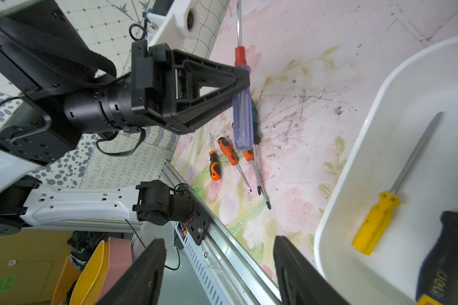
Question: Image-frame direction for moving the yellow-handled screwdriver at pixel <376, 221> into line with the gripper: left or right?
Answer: Left

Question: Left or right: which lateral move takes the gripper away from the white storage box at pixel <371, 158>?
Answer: Left

